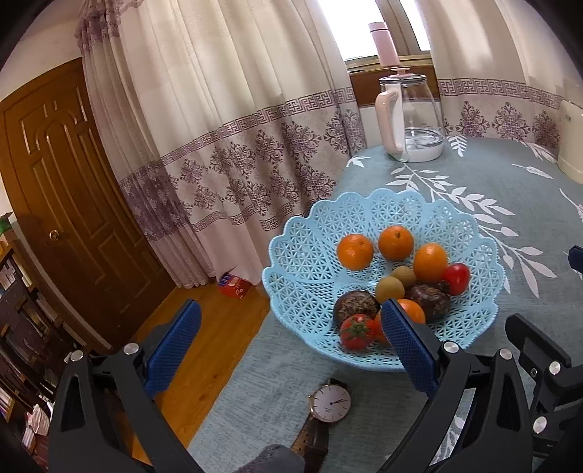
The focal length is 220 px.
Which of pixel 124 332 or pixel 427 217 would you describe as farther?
pixel 124 332

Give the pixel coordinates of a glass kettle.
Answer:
(411, 116)

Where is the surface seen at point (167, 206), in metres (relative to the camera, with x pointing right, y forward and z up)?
(-0.734, 1.198, 0.192)

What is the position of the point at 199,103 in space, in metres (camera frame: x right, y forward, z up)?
(-0.376, 0.764, 0.570)

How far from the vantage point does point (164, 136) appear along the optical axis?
89.4cm

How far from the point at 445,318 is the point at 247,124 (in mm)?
777

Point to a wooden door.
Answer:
[69,189]

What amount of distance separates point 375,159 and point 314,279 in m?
0.365

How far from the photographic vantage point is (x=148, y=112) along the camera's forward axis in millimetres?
818

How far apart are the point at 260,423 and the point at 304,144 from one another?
2.364ft

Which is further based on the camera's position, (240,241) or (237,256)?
(237,256)

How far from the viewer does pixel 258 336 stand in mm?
217

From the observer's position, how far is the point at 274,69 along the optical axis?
55.0 cm

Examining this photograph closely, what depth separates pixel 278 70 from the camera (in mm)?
547

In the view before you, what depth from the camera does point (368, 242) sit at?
0.220 metres

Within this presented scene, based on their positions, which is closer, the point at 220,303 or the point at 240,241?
the point at 240,241

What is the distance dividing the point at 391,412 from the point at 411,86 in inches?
20.11

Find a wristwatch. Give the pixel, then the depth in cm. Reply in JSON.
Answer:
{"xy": [329, 402], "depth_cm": 12.9}

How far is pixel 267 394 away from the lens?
15.7cm

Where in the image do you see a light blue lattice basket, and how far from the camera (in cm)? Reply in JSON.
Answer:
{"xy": [309, 255], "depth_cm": 24.0}

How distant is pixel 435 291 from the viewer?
0.518 ft
